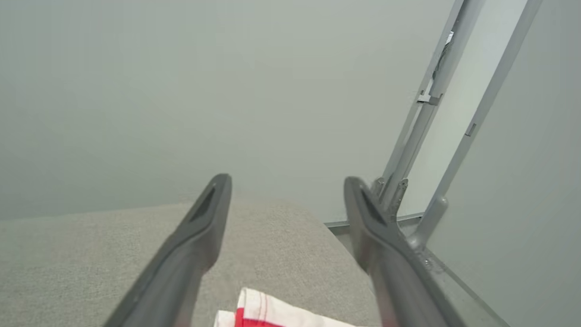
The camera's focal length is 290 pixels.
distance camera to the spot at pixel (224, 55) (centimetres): 54.9
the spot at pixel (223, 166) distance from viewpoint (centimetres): 65.1
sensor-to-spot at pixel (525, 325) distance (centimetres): 63.1
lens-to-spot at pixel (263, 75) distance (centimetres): 59.1
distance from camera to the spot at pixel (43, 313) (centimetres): 21.7
